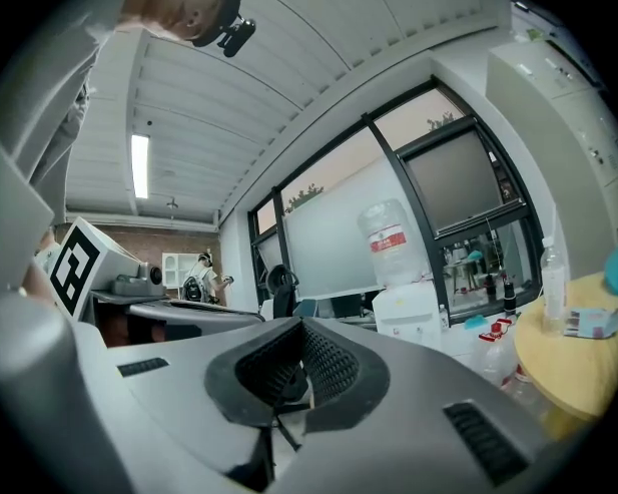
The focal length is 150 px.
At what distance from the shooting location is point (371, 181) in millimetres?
1453

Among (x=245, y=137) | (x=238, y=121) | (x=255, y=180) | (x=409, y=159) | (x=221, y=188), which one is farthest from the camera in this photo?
(x=221, y=188)

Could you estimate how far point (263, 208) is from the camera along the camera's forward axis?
116.69 inches

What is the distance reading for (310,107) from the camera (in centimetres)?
148.3

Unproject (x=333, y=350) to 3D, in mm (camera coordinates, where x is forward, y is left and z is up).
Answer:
(69, -13, -53)

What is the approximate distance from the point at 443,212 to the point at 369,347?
1504 millimetres

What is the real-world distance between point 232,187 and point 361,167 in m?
2.392

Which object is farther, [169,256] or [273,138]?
[169,256]

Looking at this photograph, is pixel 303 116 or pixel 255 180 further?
pixel 255 180

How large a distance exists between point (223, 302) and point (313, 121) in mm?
3765

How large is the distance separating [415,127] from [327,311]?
8.179ft

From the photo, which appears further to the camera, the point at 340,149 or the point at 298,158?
the point at 298,158

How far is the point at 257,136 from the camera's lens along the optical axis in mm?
1779

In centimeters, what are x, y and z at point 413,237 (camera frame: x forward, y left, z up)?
(69.9, -54.0, 4.6)

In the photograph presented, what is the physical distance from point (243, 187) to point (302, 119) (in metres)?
1.567

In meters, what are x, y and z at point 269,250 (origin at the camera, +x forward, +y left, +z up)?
(2.726, 0.718, -0.055)

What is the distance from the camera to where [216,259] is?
10.912 feet

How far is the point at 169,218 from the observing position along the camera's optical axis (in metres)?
2.586

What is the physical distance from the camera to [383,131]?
1.349 meters

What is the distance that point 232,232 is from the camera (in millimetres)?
2986

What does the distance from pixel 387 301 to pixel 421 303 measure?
6.22 inches

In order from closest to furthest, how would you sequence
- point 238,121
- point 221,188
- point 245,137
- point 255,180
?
point 238,121
point 245,137
point 255,180
point 221,188

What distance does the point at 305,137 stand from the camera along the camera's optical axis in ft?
5.498
